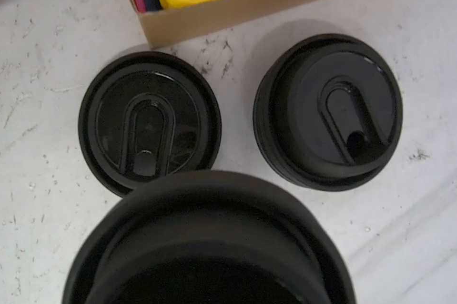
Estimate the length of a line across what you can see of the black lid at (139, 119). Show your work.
True span ≈ 8.6 cm
Edge pixels: (79, 139), (214, 96)
Span in pixels = √((214 − 79)² + (139 − 96)²) = 142 px
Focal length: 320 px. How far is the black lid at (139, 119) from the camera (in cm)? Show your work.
Depth = focal length × true span / span in pixels = 320 × 8.6 / 142 = 19.4 cm
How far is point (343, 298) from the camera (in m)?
0.10
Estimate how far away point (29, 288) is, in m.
0.21
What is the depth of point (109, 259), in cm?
9.1
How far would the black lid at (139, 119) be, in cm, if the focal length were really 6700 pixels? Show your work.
Depth = focal length × true span / span in pixels = 6700 × 8.6 / 142 = 405.8 cm
